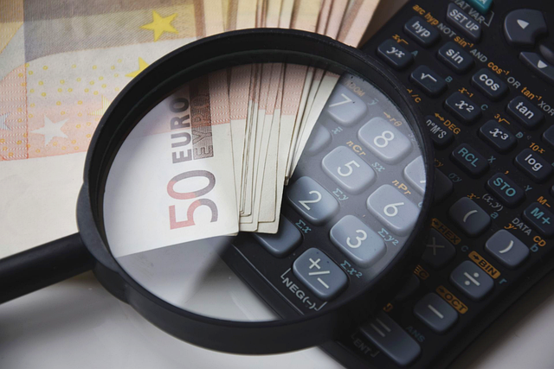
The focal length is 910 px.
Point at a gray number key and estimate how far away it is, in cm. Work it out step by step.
Position in the image: (348, 169)
Edges: (326, 155), (369, 185)
Size in the image = sqrt((369 - 326)^2 + (185 - 155)^2) = 52 px
Physical size: about 1.1 cm
Depth = focal length * physical size / size in the image = 910 * 1.1 / 52 = 19.3 cm
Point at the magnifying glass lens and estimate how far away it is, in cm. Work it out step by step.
Position in the image: (245, 190)
Edges: (105, 224), (421, 156)
Size in the image = sqrt((421 - 105)^2 + (224 - 156)^2) = 323 px
Physical size: about 7.0 cm
Depth = focal length * physical size / size in the image = 910 * 7.0 / 323 = 19.7 cm
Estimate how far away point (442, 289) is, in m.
0.193
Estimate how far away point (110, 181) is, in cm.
19.4
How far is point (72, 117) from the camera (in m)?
0.227
